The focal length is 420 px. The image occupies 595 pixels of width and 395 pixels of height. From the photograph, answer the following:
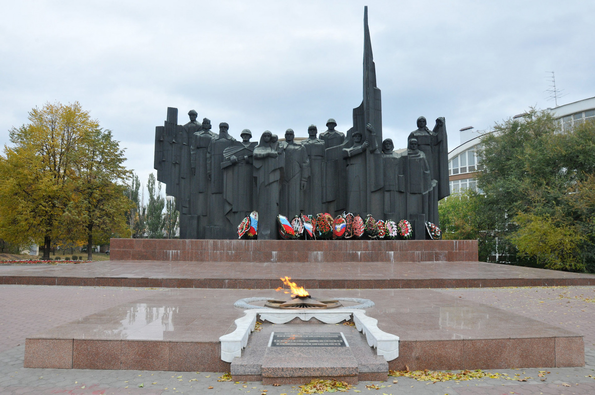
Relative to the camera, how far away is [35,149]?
2270 centimetres

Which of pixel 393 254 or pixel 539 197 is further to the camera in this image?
pixel 539 197

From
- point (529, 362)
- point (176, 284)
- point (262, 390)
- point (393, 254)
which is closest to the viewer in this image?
point (262, 390)

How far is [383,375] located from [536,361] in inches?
64.2

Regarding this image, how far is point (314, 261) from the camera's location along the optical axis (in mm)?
12891

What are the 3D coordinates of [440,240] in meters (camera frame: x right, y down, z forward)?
(4.72, 1.42, 13.87)

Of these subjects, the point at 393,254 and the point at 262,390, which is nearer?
the point at 262,390

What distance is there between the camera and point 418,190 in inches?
603

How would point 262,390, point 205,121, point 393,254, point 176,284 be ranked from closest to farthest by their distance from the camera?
point 262,390
point 176,284
point 393,254
point 205,121

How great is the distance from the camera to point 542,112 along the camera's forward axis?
24906 mm

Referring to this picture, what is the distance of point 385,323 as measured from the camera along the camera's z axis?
464 centimetres

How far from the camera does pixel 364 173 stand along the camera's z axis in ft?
49.3

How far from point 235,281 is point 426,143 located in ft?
32.2

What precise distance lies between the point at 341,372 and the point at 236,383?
889 millimetres

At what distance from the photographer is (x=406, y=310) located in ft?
18.0

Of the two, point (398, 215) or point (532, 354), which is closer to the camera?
point (532, 354)

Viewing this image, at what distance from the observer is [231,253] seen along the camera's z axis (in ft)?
42.5

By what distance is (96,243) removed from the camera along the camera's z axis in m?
28.5

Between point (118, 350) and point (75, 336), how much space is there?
463 millimetres

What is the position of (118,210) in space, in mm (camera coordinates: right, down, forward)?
(-10217, 737, 24016)

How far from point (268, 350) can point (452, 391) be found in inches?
63.7

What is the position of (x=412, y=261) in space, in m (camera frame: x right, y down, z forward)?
(3.64, 2.02, 13.26)

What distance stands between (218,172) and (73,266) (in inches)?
229
